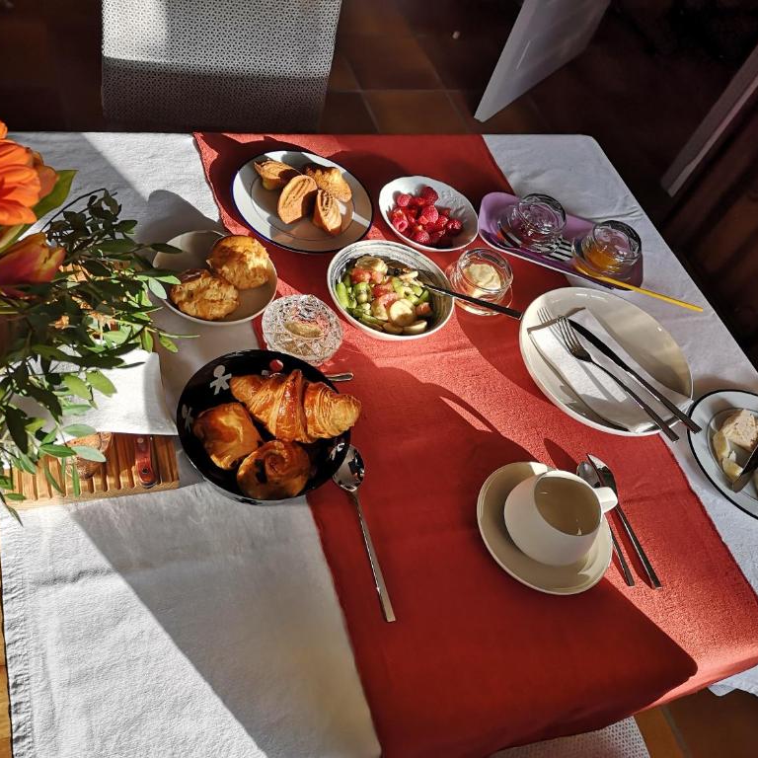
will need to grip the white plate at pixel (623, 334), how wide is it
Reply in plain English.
0.23 m, roughly.
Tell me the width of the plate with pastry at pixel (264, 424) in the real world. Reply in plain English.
0.20 m or so.
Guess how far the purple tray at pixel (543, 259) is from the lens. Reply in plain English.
Looks like 1.55 m.
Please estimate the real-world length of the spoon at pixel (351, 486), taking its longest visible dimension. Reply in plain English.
0.21 m, roughly.
